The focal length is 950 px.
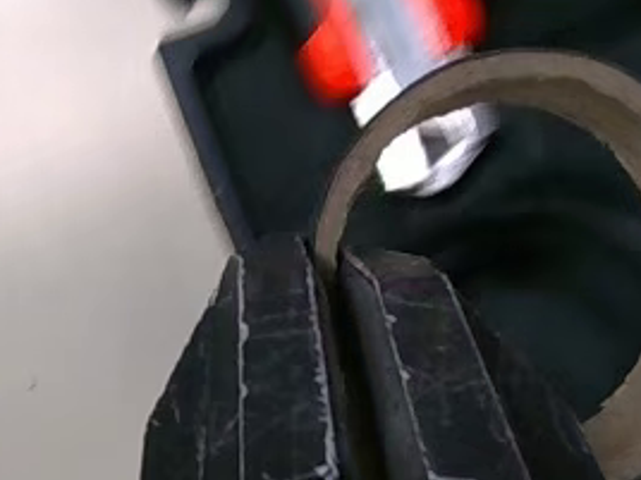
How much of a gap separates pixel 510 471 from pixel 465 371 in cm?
1.0

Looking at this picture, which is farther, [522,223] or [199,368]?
[522,223]

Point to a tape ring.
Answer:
(556,254)

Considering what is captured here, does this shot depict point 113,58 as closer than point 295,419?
No

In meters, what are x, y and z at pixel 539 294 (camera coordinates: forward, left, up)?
(0.137, -0.031, -0.008)

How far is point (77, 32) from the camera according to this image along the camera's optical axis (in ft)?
0.541

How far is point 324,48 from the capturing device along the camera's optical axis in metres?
0.147

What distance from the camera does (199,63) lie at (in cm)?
14.4

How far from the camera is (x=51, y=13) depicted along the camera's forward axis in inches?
6.51

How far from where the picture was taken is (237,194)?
0.142 metres

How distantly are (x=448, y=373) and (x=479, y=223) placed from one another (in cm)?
7.3

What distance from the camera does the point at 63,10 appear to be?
6.51 inches

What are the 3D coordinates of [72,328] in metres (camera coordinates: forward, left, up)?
(0.157, 0.041, -0.015)

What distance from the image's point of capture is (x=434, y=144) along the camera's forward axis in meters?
0.145

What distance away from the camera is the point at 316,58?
0.147 metres

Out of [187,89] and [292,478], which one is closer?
[292,478]

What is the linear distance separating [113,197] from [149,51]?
0.026 metres

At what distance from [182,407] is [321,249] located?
0.049m
